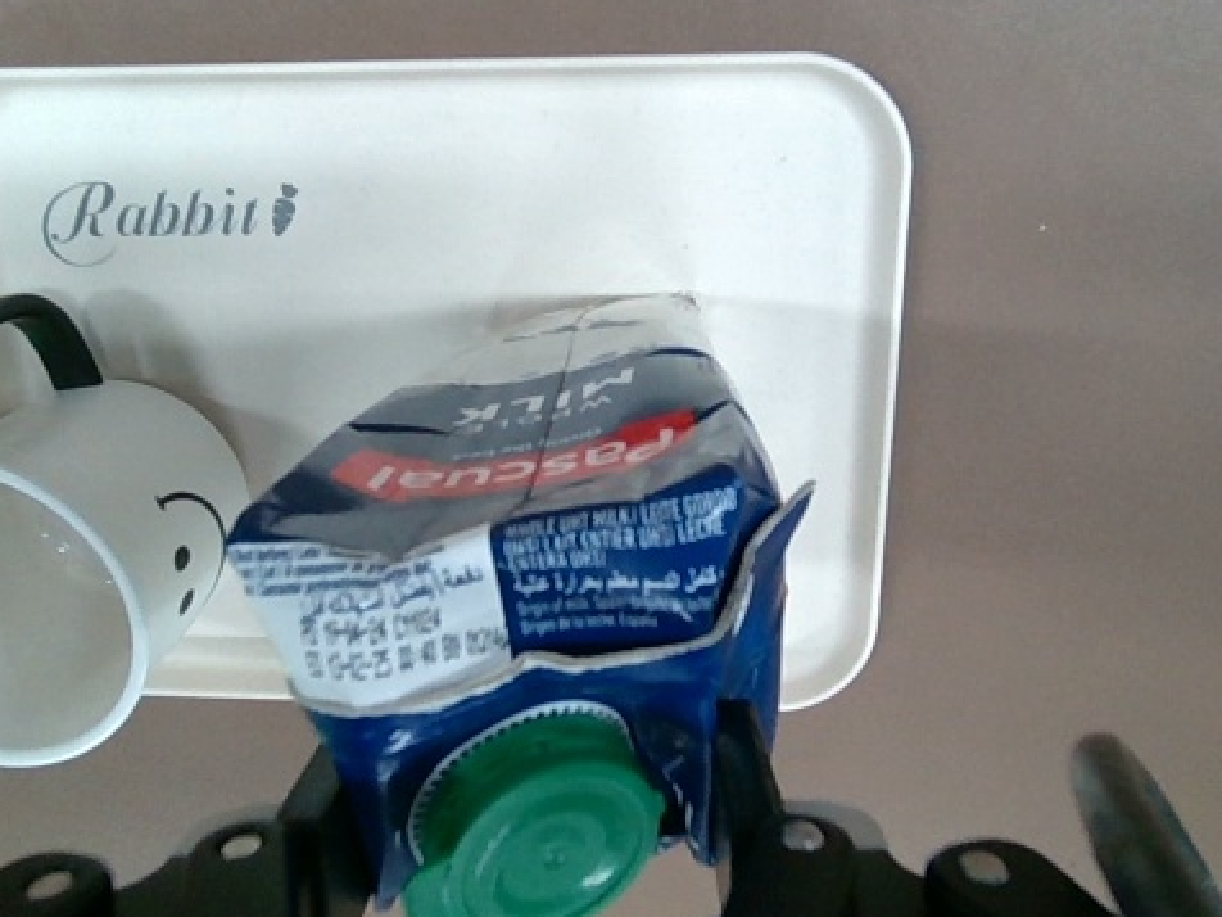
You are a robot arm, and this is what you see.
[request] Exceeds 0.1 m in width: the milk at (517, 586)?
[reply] no
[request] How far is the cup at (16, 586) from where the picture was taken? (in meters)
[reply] 0.315 m
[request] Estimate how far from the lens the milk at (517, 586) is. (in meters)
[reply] 0.123 m
